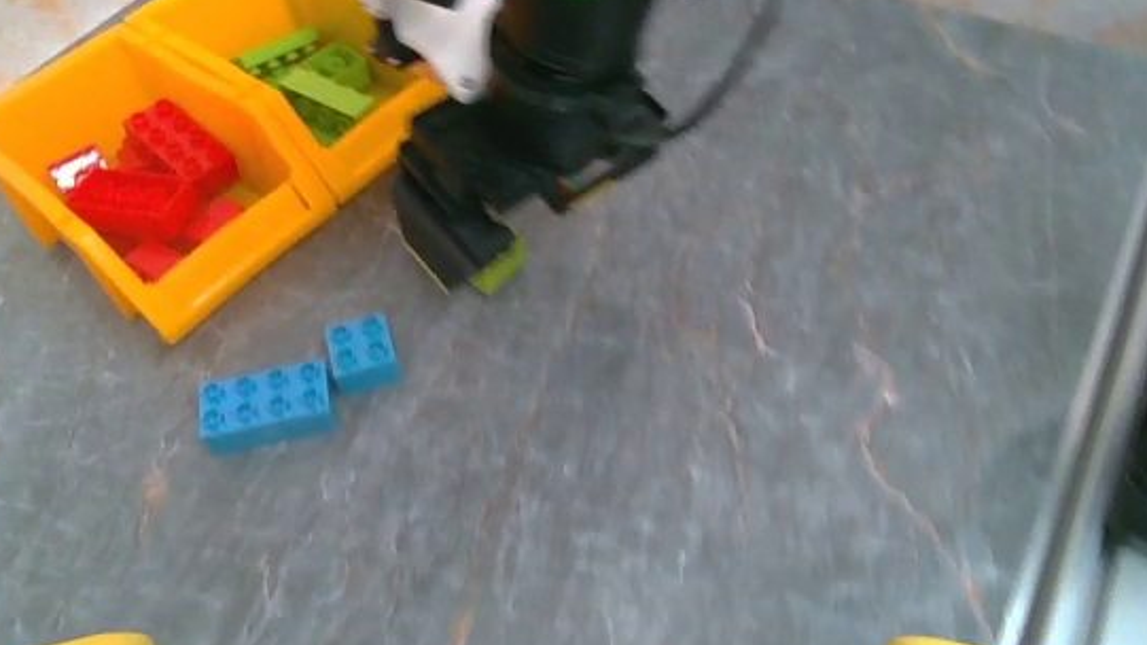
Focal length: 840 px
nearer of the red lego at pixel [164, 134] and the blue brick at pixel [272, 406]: blue brick
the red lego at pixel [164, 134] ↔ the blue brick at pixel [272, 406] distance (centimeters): 18.7
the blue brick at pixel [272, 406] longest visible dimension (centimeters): 6.3
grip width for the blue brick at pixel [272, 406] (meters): 0.035
